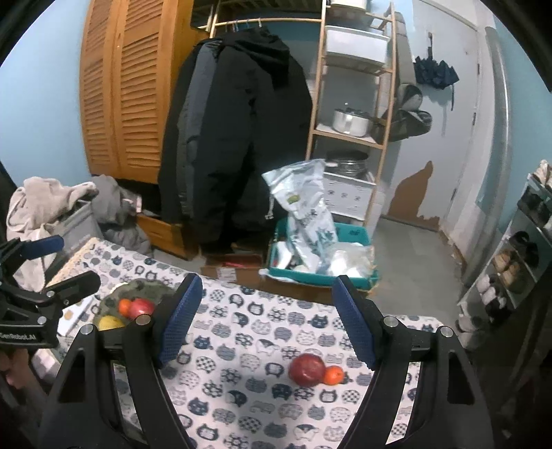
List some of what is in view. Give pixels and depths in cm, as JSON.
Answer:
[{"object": "cloth", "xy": [306, 370], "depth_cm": 31.4}]

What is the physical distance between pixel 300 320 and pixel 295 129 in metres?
0.645

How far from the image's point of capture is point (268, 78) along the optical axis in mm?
602

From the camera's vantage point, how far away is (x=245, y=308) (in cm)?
46.6

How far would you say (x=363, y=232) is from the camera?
775 millimetres

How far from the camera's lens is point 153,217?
101.4 centimetres

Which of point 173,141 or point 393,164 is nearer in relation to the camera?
point 173,141

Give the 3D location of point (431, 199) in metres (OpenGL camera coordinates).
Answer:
(1.376, 0.203, -1.385)

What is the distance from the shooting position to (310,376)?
305 mm

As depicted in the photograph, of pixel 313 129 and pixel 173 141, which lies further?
pixel 313 129

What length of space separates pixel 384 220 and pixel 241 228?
1.352 metres

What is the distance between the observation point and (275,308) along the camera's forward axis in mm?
470

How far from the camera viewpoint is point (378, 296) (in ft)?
3.145

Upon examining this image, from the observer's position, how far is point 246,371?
1.138 feet

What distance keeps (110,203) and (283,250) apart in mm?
801

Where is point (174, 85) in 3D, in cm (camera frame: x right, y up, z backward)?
(-33.9, 50.3, -60.7)

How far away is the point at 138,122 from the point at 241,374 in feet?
3.114

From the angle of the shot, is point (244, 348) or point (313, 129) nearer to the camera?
point (244, 348)
